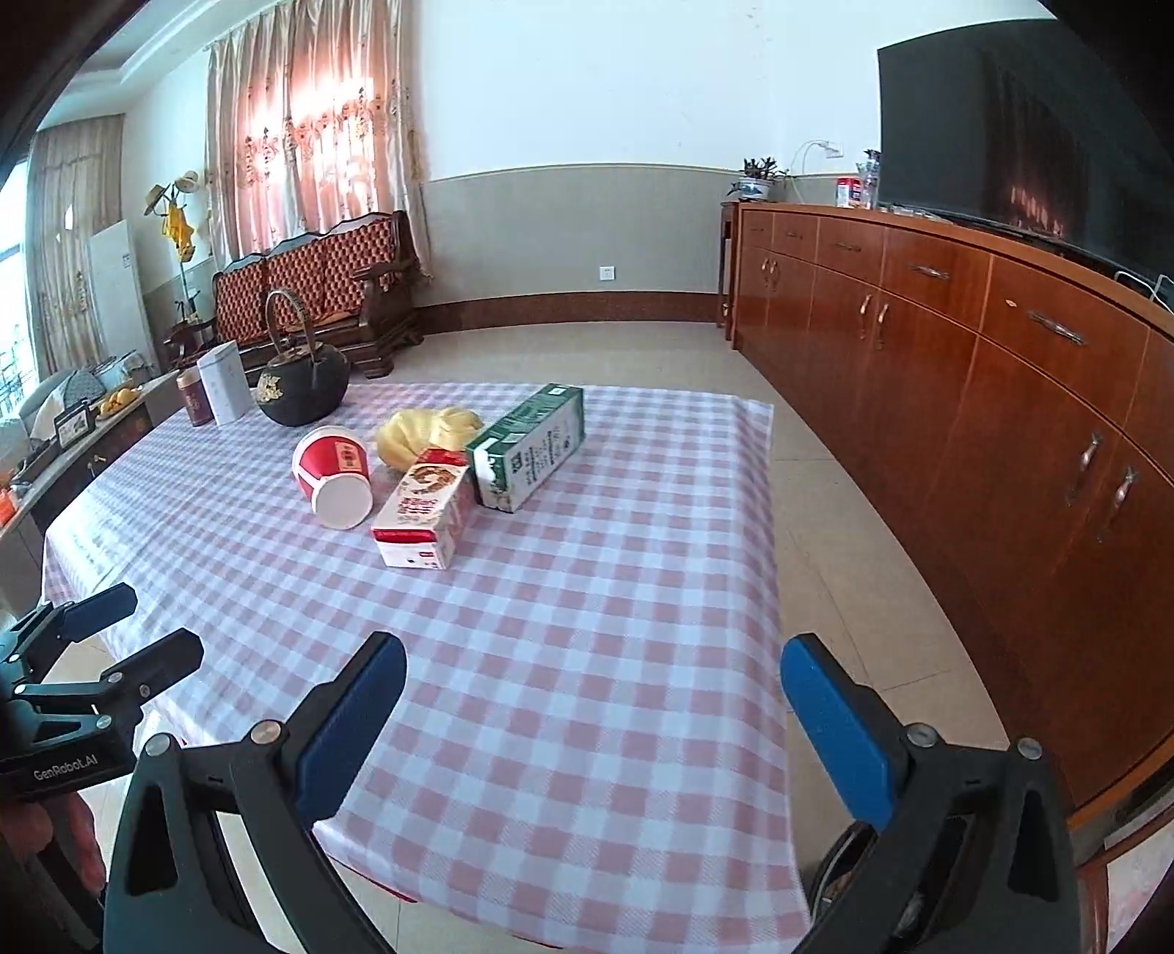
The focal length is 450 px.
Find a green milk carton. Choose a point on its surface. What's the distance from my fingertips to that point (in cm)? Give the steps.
Where the fingertips would meet: pixel (594, 630), depth ≈ 12.9 cm
Green milk carton: pixel (519, 452), depth ≈ 33.3 cm
Forward = object depth − fingertip depth = 33.3 − 12.9 = 20.4 cm
Right of the fingertips ≈ -5.4 cm
Down from the fingertips ≈ -7.7 cm
Distance = √(forward² + right² + down²) = √(20.4² + (-5.4)² + (-7.7)²) = 22.5 cm
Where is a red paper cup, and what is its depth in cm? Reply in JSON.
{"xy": [332, 472], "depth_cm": 32.0}
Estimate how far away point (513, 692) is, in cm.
22.1
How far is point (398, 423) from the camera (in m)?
0.378
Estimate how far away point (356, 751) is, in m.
0.075
